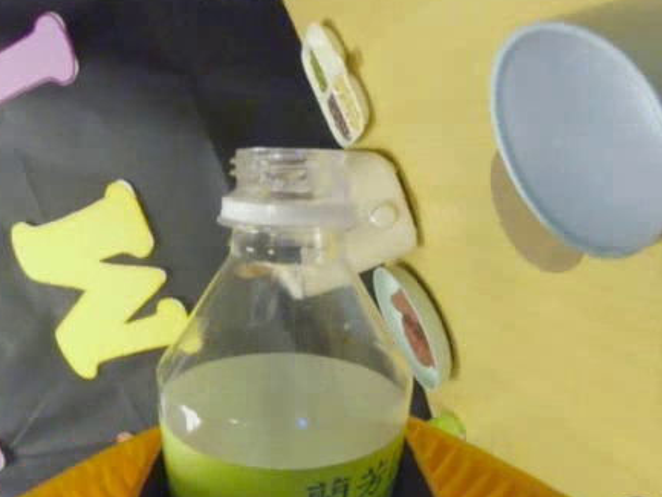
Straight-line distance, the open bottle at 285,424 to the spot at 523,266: 37.2 centimetres.
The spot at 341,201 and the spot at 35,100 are 88.1 centimetres apart.
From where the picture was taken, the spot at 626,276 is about 26.4 centimetres away.
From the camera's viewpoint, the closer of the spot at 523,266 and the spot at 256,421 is the spot at 256,421.
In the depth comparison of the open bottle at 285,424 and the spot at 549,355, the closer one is the open bottle at 285,424.
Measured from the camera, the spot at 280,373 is 10.2 centimetres away.
